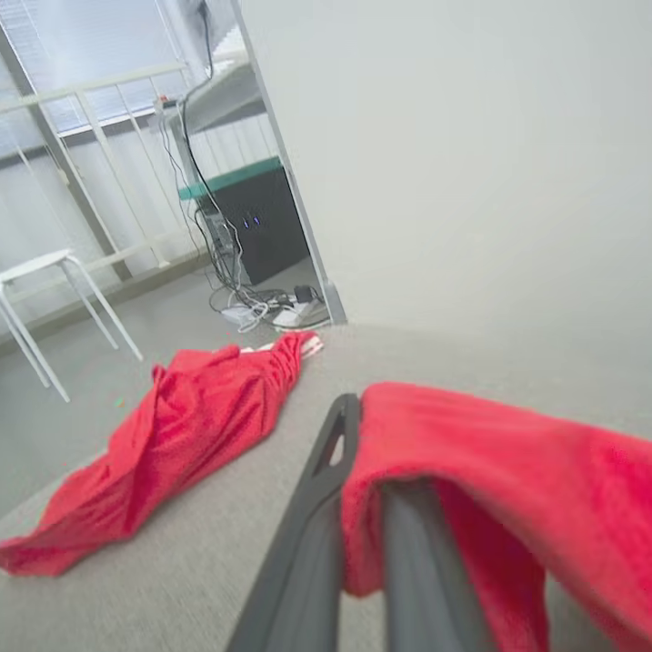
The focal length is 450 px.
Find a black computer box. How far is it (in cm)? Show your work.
Location: (254, 201)
Edges: (247, 178), (282, 270)
Apparent size = √((282 − 247)² + (270 − 178)²) = 98 px
Real size ≈ 45.3 cm
Depth = focal length × real size ÷ apparent size = 450 × 45.3 ÷ 98 = 208.0 cm
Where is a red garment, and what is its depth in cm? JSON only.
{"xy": [201, 419], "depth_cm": 33.3}
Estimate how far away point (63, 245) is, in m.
2.529
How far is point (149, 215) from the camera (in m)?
2.708
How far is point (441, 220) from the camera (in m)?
0.754
